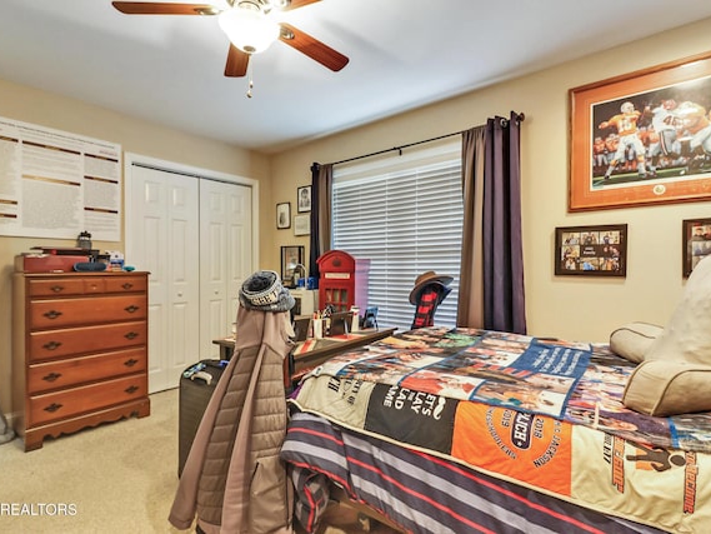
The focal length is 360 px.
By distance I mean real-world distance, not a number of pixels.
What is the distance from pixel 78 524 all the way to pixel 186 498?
28.4 inches

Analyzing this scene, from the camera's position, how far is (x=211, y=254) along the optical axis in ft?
13.5

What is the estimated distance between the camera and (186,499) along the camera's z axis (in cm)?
151

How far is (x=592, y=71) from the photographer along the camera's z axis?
7.93 feet

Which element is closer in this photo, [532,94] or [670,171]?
[670,171]

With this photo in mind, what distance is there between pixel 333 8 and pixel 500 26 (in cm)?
99

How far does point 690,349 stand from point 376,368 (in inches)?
44.2

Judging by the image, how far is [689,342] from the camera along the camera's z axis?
122cm

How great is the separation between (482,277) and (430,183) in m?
1.01

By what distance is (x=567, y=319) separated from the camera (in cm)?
253

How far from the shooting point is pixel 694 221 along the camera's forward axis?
207cm

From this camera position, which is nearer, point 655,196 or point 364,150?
point 655,196

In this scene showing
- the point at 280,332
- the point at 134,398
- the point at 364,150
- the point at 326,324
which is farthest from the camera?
the point at 364,150

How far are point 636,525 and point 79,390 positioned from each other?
10.7ft

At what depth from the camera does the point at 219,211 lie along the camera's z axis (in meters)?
4.19

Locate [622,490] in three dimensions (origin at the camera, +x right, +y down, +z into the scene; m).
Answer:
(0.69, 0.58, 0.92)

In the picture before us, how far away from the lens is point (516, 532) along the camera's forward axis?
104 cm

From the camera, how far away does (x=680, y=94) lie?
2112mm

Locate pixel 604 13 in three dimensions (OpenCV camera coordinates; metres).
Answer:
(1.40, -1.42, 2.00)

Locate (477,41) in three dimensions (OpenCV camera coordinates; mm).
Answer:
(776, -1421, 2276)

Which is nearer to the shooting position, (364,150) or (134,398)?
(134,398)

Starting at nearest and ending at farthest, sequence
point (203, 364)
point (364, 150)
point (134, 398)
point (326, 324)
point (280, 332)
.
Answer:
1. point (280, 332)
2. point (203, 364)
3. point (326, 324)
4. point (134, 398)
5. point (364, 150)

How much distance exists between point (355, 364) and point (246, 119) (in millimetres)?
2830
